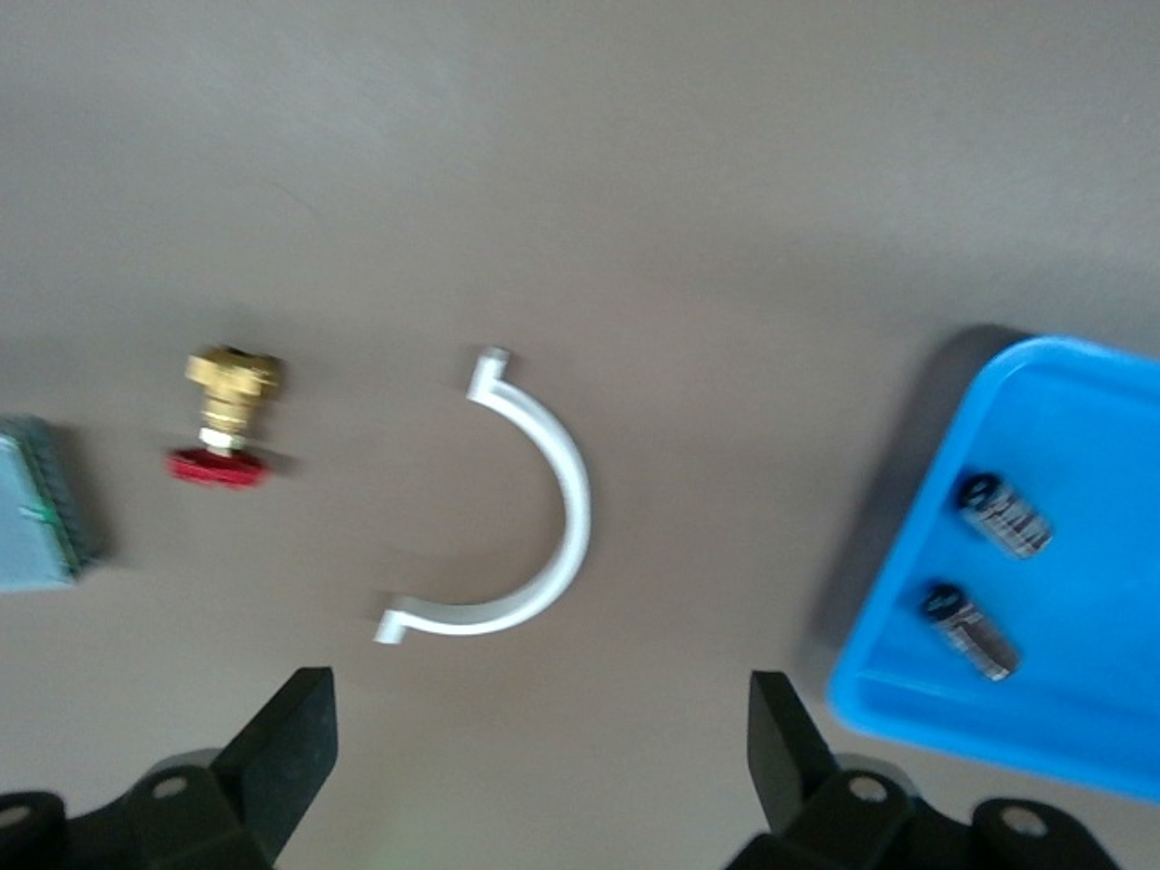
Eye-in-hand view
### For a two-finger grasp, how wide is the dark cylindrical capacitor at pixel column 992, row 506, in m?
0.027

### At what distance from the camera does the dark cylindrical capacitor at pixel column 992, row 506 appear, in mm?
386

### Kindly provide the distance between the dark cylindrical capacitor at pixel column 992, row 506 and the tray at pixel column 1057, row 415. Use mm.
69

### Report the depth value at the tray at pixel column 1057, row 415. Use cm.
39.8

